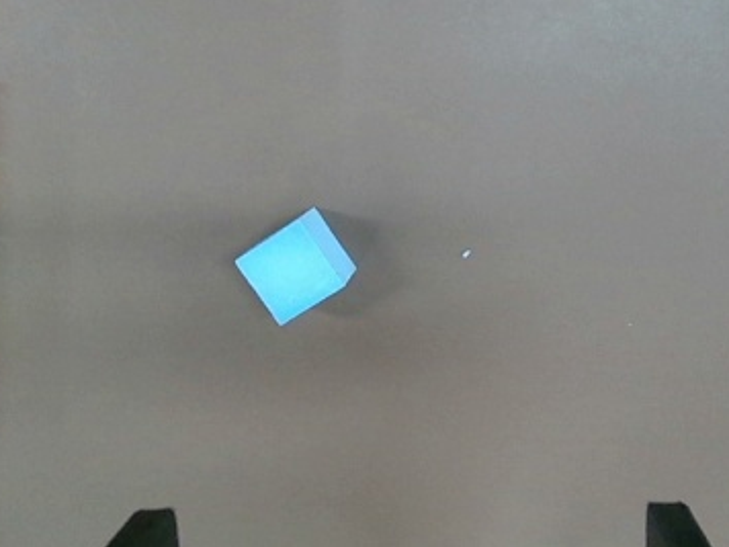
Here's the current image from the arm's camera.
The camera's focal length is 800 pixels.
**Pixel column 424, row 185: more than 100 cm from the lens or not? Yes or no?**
no

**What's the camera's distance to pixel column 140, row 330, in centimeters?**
69.2 cm

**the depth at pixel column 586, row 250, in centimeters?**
62.2 cm

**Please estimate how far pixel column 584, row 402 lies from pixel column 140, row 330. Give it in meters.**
0.376 m

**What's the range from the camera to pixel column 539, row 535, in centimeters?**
68.3 cm

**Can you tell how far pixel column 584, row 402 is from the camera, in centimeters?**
65.1 cm

